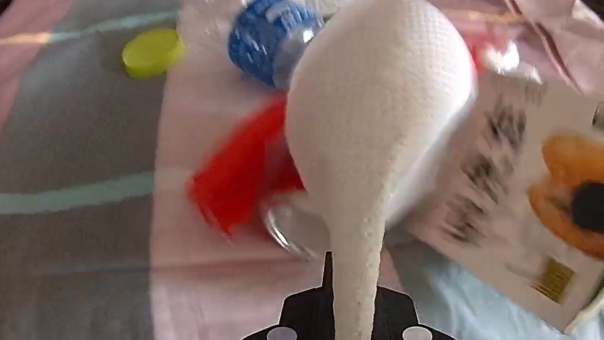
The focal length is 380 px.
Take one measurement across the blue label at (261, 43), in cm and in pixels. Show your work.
Real size ≈ 6.1 cm
Opposite edges: (241, 69), (295, 1)
Apparent size = √((295 - 241)² + (69 - 1)²) = 87 px
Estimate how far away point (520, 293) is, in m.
0.148
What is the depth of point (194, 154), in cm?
22.9
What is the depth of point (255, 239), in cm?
20.0
